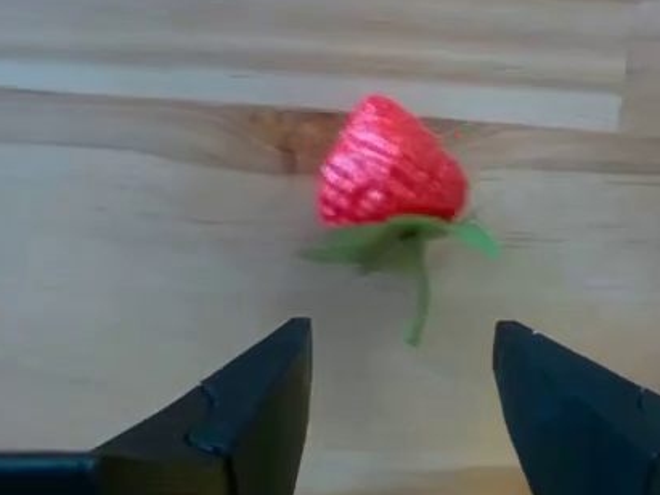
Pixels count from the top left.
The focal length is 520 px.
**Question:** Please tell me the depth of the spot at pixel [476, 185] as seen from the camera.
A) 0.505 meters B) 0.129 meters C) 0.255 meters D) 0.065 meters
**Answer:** B) 0.129 meters

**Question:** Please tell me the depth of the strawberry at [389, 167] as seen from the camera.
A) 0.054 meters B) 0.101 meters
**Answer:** B) 0.101 meters

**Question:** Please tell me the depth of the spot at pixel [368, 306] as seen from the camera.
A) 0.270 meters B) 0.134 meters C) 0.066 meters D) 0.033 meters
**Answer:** B) 0.134 meters

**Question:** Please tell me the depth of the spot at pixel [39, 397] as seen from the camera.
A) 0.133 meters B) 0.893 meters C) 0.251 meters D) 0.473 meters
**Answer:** A) 0.133 meters

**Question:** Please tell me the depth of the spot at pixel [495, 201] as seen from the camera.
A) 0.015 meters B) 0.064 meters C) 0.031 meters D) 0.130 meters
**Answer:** D) 0.130 meters

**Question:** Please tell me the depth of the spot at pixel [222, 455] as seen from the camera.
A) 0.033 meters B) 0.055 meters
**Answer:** B) 0.055 meters

